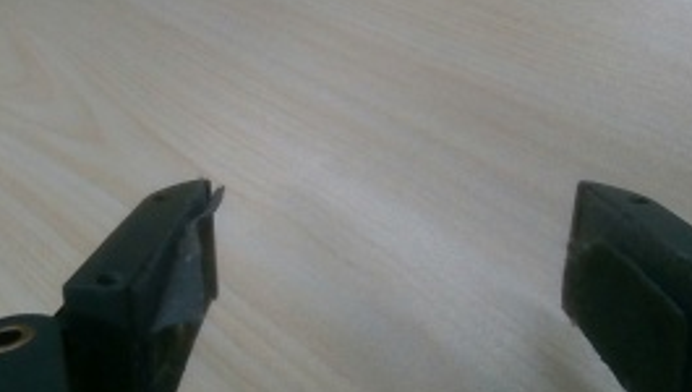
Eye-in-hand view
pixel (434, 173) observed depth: 5.8 in.
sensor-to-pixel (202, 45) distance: 7.5 in.
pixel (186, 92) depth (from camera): 7.1 in.
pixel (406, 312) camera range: 5.2 in.
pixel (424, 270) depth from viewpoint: 5.3 in.
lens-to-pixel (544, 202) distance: 5.5 in.
